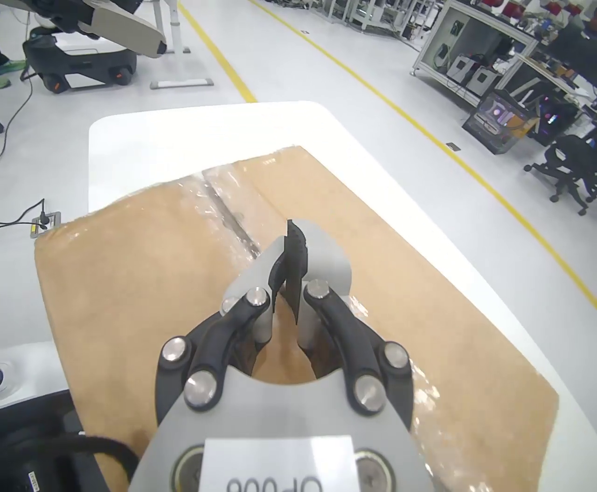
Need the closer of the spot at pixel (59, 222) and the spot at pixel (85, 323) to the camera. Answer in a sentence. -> For the spot at pixel (59, 222) versus the spot at pixel (85, 323), closer to the camera is the spot at pixel (85, 323).
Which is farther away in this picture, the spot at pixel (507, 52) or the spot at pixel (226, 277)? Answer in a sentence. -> For the spot at pixel (507, 52) versus the spot at pixel (226, 277), the deeper object is the spot at pixel (507, 52).
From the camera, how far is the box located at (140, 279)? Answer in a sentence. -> The estimated depth of the box located at (140, 279) from the camera is 136 millimetres.
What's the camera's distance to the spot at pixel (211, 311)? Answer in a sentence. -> Measured from the camera, the spot at pixel (211, 311) is 131 millimetres away.
